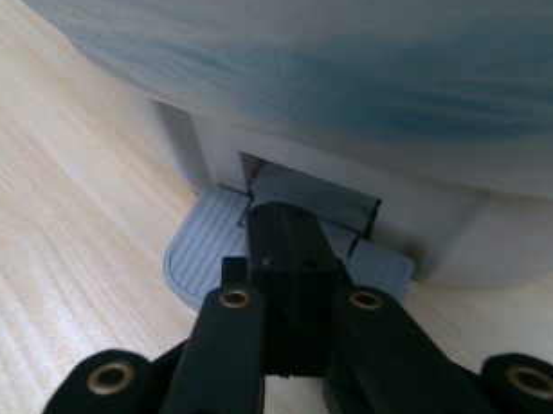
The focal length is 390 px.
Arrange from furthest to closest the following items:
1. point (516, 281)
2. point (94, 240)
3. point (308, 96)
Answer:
point (94, 240) > point (516, 281) > point (308, 96)

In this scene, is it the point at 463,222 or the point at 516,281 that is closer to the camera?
the point at 463,222

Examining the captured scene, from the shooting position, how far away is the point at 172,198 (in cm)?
14.1

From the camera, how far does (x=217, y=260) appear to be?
0.093m

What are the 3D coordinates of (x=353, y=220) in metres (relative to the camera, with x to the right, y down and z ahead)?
(0.018, 0.003, 0.095)

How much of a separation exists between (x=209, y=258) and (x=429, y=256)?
0.181 ft

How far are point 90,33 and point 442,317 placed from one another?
0.112m

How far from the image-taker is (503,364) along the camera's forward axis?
59 millimetres

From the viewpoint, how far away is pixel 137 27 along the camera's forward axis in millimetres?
51

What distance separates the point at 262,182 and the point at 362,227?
0.092 ft

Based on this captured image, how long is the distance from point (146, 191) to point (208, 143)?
0.157ft

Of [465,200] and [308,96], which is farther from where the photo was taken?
[465,200]

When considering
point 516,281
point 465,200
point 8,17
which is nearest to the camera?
point 465,200

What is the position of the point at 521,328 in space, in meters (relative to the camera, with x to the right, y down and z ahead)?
(0.067, 0.033, 0.114)

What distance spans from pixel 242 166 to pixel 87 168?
3.31 inches

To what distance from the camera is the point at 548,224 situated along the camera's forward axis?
0.253ft

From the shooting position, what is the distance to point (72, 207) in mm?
140

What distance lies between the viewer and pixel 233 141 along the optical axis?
10.2 cm

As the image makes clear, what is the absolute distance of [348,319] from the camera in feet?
0.214

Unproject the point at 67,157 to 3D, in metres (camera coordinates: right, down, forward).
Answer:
(-0.086, -0.020, 0.153)

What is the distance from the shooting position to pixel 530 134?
49 millimetres

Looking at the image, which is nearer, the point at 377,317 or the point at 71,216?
the point at 377,317

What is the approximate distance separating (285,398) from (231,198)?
0.055m
